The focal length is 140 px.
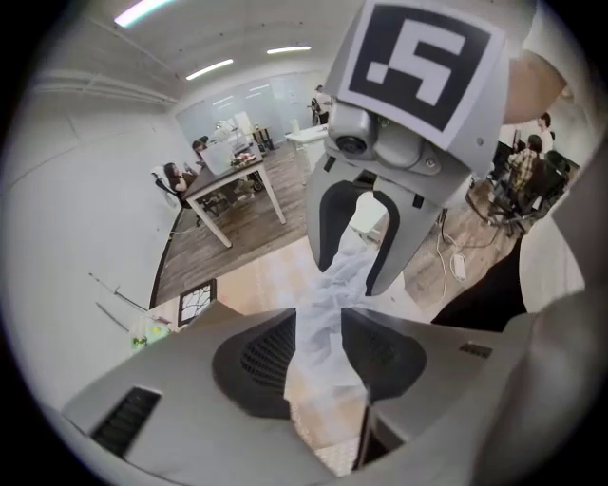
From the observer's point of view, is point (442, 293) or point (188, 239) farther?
point (188, 239)

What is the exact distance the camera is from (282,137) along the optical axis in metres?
3.79

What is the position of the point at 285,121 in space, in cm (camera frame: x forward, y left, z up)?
(344.3, 83.7, 348.0)

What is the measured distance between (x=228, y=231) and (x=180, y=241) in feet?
3.21

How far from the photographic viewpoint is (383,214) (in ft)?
2.85

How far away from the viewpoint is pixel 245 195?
81.65 inches

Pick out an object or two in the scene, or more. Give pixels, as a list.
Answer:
- cloth [321, 319]

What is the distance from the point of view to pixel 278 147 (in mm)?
3506

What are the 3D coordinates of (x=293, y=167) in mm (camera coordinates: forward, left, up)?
(2400, 378, 1307)

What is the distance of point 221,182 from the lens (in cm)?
97.0

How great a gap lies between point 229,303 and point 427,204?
0.41m

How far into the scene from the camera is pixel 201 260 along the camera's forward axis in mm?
1421

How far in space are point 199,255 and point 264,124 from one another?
12.940ft

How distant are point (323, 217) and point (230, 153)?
134.9cm

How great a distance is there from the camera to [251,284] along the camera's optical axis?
1.104 ft

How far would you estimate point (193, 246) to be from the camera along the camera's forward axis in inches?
63.34

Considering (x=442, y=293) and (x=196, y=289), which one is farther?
(x=442, y=293)

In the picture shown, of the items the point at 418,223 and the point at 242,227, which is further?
the point at 242,227
